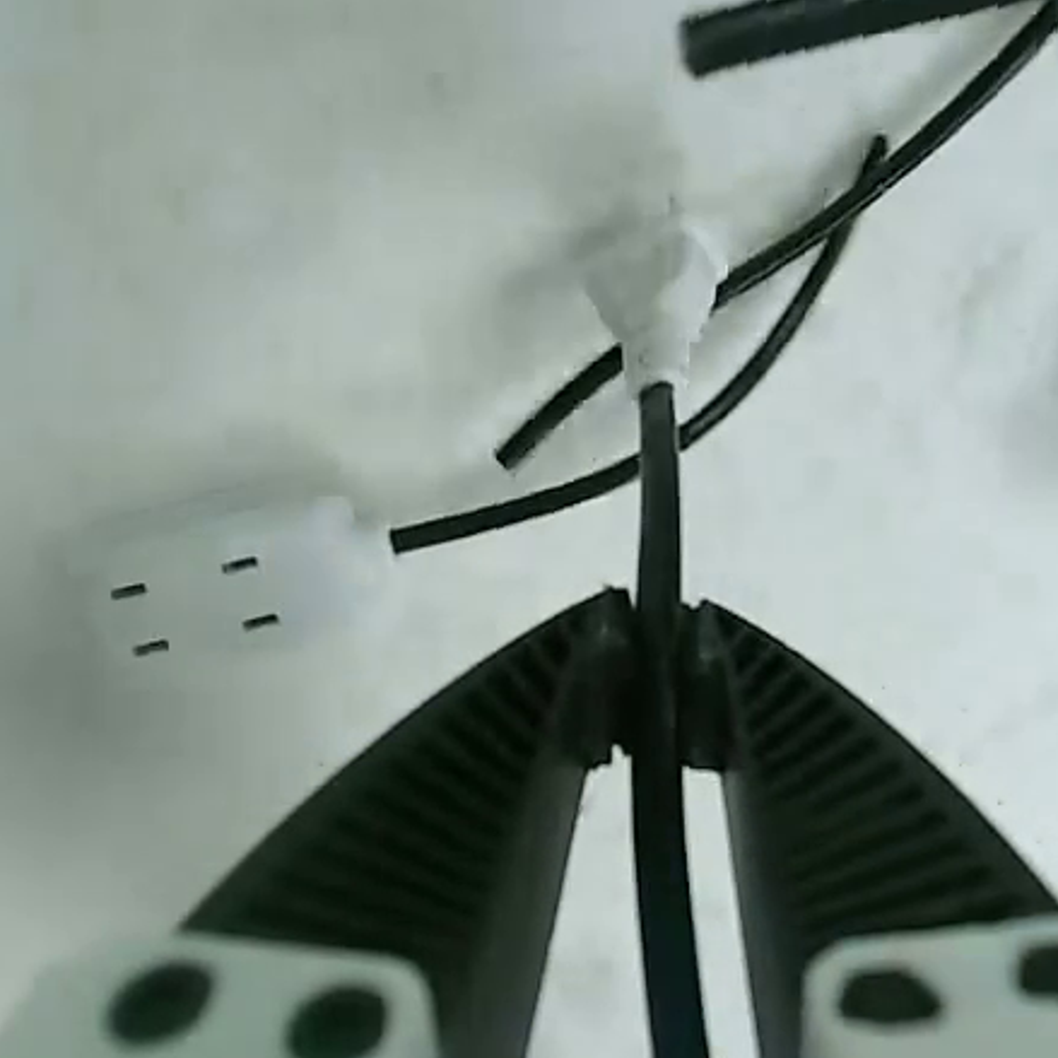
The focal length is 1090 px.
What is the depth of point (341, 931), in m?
0.082
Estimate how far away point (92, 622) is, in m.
0.230
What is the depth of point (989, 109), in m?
0.208
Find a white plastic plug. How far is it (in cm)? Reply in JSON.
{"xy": [232, 574], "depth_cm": 21.1}
